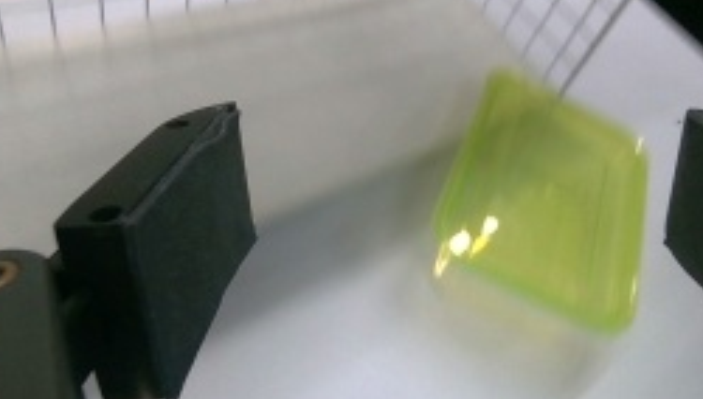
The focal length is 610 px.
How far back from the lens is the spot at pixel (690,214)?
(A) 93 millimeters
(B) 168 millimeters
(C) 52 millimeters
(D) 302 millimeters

(A)

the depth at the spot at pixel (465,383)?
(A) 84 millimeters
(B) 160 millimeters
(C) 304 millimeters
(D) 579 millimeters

(C)

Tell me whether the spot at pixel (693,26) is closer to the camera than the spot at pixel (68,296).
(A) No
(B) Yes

(A)

